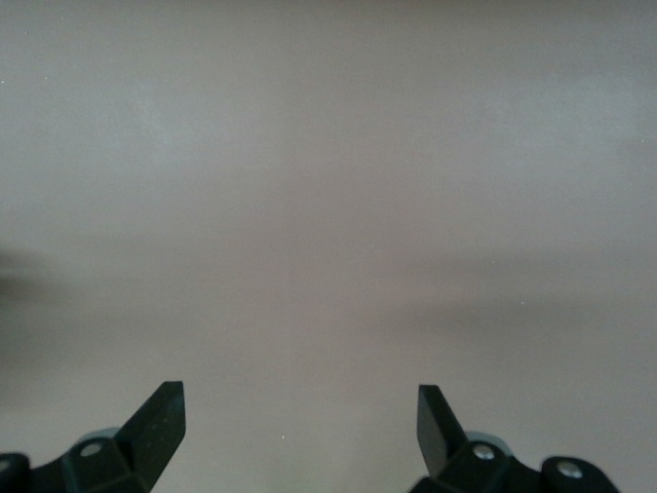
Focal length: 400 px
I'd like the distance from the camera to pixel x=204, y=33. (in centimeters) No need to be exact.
about 53cm
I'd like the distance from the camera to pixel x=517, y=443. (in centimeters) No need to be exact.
about 64cm
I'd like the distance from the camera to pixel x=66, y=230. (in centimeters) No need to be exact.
about 57cm
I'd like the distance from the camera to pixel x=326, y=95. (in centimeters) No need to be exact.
about 54cm
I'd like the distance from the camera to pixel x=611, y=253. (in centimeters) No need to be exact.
about 58cm
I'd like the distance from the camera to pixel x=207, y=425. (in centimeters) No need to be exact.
about 63cm
